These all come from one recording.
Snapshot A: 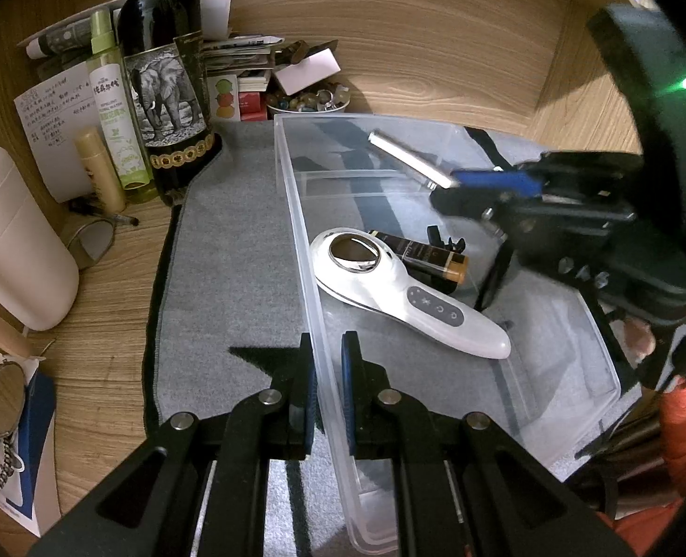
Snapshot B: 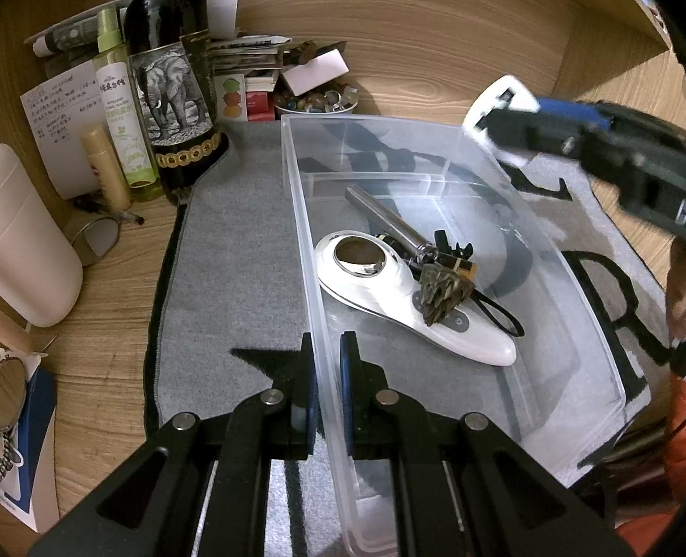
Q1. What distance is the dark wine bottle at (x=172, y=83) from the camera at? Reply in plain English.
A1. About 5.9 in from the camera.

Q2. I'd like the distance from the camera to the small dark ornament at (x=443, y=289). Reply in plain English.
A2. It's roughly 6.5 in from the lens.

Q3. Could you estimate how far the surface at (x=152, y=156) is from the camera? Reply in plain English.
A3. The camera is 8.5 in from the surface at (x=152, y=156).

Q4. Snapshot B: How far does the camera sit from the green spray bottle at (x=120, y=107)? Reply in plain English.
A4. 6.4 in, roughly.

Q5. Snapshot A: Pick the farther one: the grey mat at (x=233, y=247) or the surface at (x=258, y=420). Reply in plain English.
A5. The grey mat at (x=233, y=247) is the more distant one.

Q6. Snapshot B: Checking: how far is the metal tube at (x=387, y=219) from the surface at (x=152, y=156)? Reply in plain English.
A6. It comes to 9.0 in.

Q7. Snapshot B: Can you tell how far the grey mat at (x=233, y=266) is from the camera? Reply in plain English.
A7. Close to 7.9 in.

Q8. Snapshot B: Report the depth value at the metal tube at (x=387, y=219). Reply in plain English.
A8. I'd estimate 8.3 in.

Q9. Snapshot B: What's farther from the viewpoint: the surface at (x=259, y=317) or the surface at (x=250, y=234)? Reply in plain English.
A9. The surface at (x=250, y=234) is farther.

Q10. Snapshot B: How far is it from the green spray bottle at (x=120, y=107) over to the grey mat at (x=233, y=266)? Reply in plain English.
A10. That's roughly 7.4 in.

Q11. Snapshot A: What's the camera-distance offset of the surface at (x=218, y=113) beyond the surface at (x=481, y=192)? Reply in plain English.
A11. By about 4.9 in.

